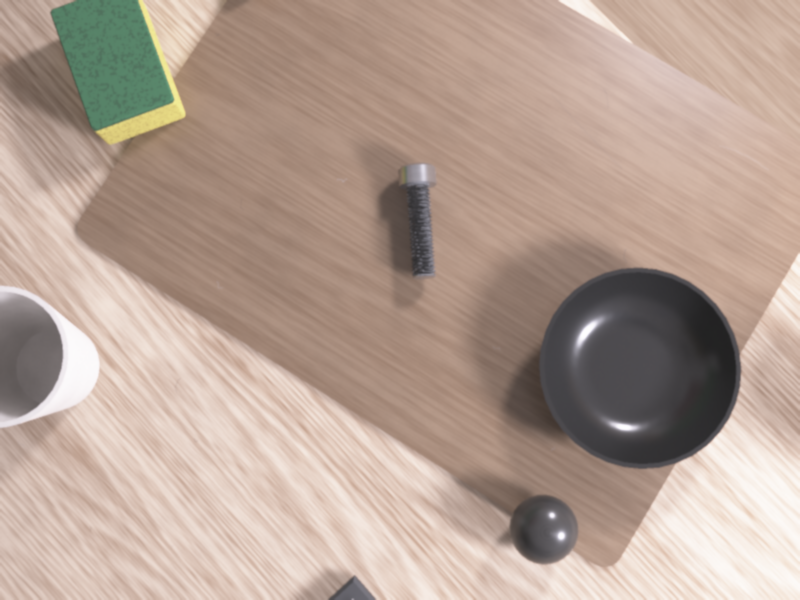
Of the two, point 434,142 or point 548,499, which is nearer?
point 548,499

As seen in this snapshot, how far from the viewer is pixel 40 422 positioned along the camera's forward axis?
26.61 inches

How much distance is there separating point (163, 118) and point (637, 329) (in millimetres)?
343

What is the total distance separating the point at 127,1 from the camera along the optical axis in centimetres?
67.0

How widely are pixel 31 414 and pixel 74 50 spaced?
24.2 cm

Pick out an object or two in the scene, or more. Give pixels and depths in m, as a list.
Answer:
- ball (543, 529): 0.620 m
- sponge (117, 67): 0.664 m

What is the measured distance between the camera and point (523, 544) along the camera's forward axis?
626 mm

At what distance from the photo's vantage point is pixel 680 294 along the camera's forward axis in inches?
25.89

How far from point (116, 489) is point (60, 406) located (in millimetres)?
77

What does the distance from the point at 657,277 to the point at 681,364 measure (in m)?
0.06

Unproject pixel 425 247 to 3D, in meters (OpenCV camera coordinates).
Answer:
(0.017, -0.034, 0.666)

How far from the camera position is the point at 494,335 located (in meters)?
0.68

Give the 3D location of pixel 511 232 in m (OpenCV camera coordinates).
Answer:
(0.074, -0.045, 0.687)

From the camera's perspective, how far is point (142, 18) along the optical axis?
668 mm

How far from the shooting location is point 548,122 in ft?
2.28

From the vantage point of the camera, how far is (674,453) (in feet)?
2.10

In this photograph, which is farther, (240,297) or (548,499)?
(240,297)
